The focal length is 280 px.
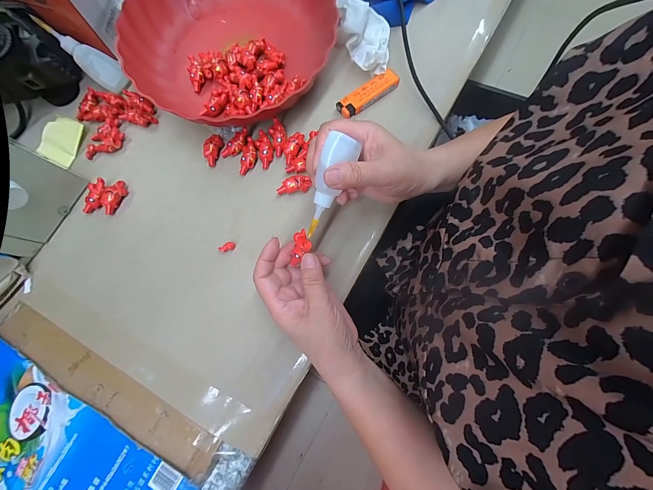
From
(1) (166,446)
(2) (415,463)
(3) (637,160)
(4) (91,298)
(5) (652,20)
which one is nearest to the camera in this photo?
(3) (637,160)

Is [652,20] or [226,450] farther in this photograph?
[226,450]

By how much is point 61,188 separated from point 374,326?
1.371ft

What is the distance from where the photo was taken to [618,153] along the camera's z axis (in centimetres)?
15.4

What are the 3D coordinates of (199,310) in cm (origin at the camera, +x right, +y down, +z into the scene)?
(-13.5, 7.0, 30.1)

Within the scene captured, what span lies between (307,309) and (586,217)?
194mm

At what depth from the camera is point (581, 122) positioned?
7.76 inches

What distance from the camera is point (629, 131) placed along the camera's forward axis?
0.160 meters

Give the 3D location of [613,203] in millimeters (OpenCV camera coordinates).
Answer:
(143, -20, 140)

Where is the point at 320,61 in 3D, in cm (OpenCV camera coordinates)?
(-0.8, -22.9, 35.2)

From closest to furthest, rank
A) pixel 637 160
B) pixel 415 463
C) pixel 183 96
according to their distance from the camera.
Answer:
pixel 637 160 → pixel 415 463 → pixel 183 96

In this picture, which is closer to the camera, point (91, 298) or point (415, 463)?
point (415, 463)

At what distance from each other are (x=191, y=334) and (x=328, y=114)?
29.7 centimetres

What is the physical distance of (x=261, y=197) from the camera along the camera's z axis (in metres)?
0.327

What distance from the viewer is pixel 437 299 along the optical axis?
0.225m

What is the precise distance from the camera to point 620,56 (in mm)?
190

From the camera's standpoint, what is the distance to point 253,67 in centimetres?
33.3

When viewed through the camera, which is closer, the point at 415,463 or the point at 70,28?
the point at 415,463

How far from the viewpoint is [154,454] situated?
0.274m

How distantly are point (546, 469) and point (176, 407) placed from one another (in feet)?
0.996

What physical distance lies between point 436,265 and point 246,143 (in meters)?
0.251

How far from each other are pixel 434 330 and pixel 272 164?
24.8 cm

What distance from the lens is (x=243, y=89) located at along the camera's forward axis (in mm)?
328
